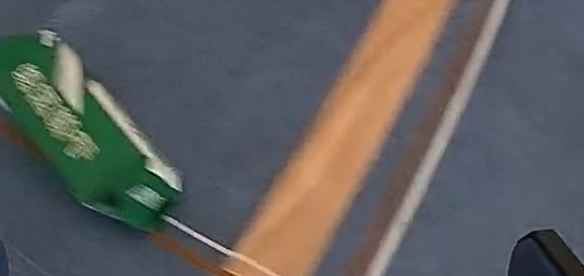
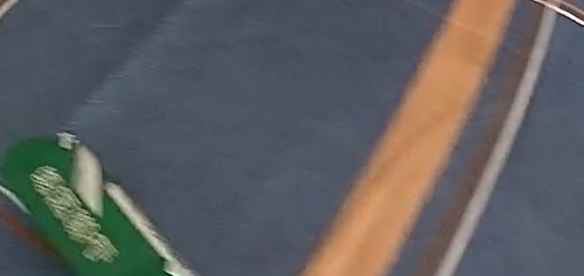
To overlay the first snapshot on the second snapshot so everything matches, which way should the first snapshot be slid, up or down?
down
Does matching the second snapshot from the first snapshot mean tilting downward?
no
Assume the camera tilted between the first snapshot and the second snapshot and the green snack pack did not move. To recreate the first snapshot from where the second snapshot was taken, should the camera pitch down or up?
down
